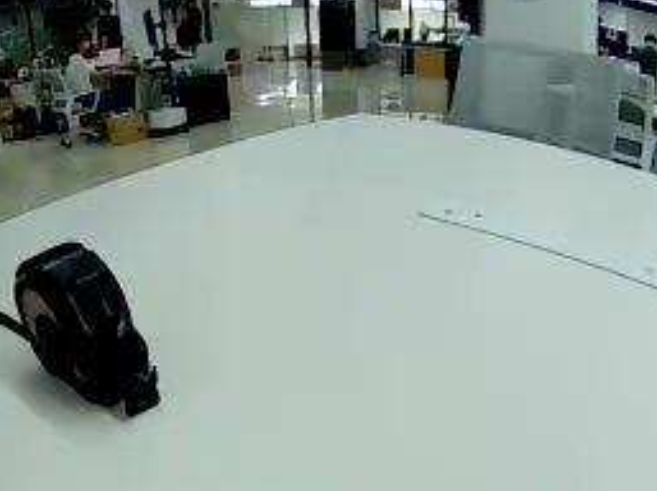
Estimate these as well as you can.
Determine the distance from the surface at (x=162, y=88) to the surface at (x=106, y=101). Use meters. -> Somewhere around 0.53 m.
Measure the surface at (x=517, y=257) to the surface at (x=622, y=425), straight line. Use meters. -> Just about 0.24 m.
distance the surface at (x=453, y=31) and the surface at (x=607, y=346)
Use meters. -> I'd say 6.33 m.
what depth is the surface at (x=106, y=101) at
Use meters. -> I'd estimate 4.56 m.
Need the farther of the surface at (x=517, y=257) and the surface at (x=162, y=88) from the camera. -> It's the surface at (x=162, y=88).
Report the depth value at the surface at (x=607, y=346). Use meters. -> Looks like 0.37 m.
